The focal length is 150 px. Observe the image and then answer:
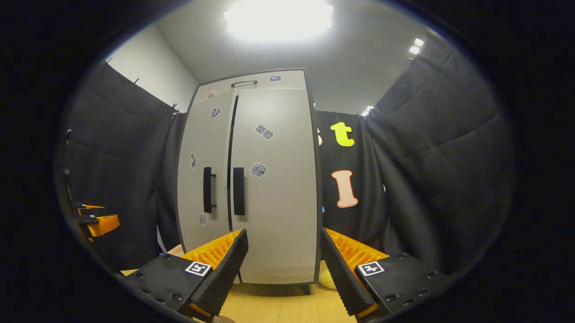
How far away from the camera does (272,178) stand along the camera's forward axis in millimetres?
421

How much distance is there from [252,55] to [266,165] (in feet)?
6.98

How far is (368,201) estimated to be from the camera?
0.95 metres

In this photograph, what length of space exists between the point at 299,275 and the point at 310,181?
35.7 centimetres

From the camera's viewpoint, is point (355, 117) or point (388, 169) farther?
point (355, 117)

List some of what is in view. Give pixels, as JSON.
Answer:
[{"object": "small round brown disc", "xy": [224, 322]}]

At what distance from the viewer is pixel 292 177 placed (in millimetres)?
420

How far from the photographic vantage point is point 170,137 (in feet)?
3.73

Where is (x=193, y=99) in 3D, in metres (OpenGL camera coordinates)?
(-0.425, 0.326, -0.530)

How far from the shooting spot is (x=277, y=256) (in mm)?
368

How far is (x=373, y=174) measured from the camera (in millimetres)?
1017

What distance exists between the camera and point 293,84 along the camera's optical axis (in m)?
0.52

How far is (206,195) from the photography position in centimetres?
40.5

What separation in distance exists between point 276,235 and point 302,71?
0.71 meters

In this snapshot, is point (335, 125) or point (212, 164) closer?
point (212, 164)

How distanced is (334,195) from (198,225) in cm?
86.5

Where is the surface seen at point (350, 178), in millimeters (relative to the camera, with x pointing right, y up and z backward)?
(470, -143, -1041)

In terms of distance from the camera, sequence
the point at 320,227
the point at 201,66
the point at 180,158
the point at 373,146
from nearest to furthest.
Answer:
the point at 320,227, the point at 180,158, the point at 373,146, the point at 201,66
